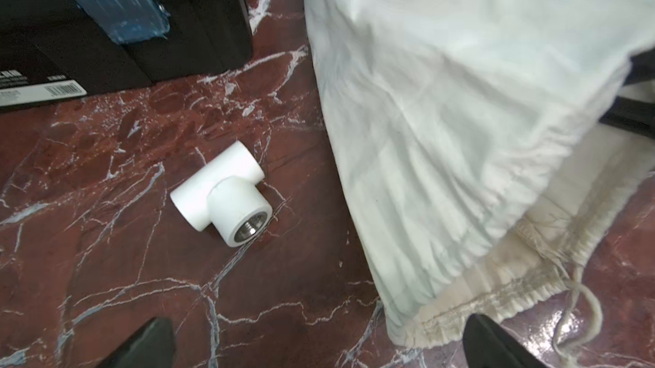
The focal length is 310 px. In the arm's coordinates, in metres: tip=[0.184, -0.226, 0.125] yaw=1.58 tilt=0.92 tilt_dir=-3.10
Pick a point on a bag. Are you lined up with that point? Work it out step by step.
Bag: at (447, 72)
Spot straight below the gripper: (325, 320)
Offset right in the picture ≈ 0.054 m
Offset up in the picture ≈ 0.088 m
Picture right, in the arm's axes = (cos(yaw), sin(yaw)) = (cos(1.58), sin(1.58)) = (-0.009, 1.000)
Picture up, in the arm's axes = (-sin(yaw), cos(yaw)) = (-1.000, -0.009)
Move = offset right * picture right + offset up * picture up = 0.054 * (-0.009, 1.000) + 0.088 * (-1.000, -0.009) = (-0.088, 0.053) m
Goal = tip + move = (0.184, -0.226) + (-0.088, 0.053) = (0.096, -0.173) m
Length of the move = sqrt((-0.088)^2 + 0.053^2) = 0.103 m
Lined up (within 0.02 m)? 0.103 >= 0.02, so no
